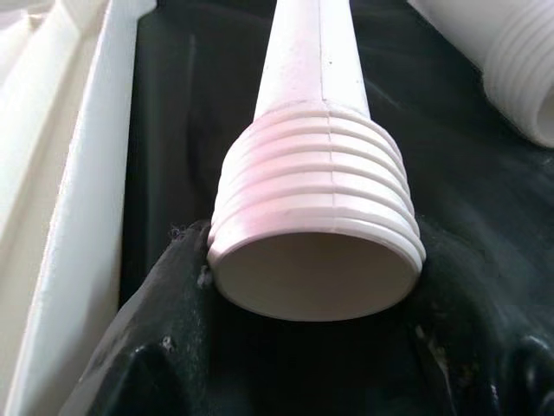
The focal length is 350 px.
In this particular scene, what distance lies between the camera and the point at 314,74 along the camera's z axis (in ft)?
0.312

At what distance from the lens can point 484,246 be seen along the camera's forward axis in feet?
0.339

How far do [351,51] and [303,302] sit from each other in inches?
3.10

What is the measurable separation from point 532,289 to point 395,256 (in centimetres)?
5.2

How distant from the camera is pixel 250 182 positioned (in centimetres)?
7.2

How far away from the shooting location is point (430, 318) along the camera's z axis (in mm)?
68

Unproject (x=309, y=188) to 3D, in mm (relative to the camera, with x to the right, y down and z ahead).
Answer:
(6, -3, 65)

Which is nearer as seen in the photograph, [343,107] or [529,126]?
[343,107]

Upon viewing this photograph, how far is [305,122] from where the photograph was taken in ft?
0.250

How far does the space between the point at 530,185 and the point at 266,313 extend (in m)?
0.099

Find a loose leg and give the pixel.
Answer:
(317, 172)

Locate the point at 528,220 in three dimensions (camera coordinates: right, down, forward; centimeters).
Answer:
(7.9, 0.5, 10.8)

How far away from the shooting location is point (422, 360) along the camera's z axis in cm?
7.1

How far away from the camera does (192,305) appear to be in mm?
65

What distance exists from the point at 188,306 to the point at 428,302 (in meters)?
0.046

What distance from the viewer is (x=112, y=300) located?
0.304 ft
